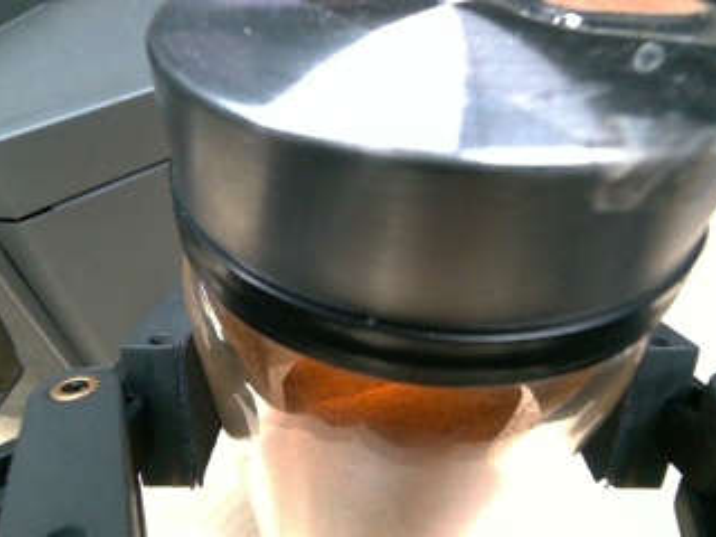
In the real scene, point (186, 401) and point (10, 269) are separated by 89 millimeters, point to point.
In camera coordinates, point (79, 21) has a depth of 250 millimeters.
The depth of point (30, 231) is 123 millimeters.
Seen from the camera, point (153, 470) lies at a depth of 74 millimeters.
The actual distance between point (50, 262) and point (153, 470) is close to 84 millimeters.
